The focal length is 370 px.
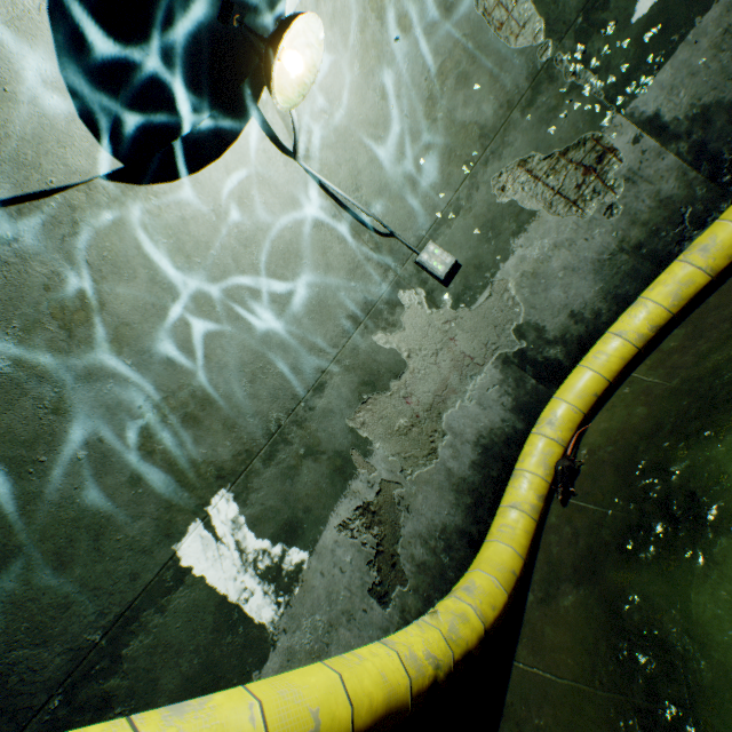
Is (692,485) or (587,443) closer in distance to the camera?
(692,485)

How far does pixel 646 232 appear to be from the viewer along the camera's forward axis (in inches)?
163

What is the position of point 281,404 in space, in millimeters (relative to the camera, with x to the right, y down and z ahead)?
(-849, 387, 3697)

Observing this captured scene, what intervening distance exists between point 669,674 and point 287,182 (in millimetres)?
4723

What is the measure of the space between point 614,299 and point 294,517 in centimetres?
434

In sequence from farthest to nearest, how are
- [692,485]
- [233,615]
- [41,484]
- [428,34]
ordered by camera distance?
[428,34], [692,485], [233,615], [41,484]

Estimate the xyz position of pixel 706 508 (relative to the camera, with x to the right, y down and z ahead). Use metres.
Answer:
(2.73, 1.14, 2.93)

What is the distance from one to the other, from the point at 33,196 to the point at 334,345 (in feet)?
8.89

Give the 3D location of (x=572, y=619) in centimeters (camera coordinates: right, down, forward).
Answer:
(175, 215, 311)

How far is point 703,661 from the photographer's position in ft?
7.83

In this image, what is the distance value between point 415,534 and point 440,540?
293mm

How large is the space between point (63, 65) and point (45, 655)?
2903 millimetres

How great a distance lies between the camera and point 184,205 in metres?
2.75

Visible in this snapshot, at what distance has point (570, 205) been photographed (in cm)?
420

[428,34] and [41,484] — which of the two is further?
[428,34]

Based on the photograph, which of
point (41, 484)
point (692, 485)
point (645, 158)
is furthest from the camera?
point (645, 158)

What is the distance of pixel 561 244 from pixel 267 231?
11.0ft

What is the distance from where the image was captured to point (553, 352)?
4516 millimetres

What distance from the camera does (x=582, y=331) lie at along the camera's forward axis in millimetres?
4469

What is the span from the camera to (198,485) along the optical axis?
2.96m

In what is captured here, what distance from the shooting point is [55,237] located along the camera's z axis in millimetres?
2082

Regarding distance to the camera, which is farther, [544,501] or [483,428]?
[483,428]

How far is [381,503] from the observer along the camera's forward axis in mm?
3738
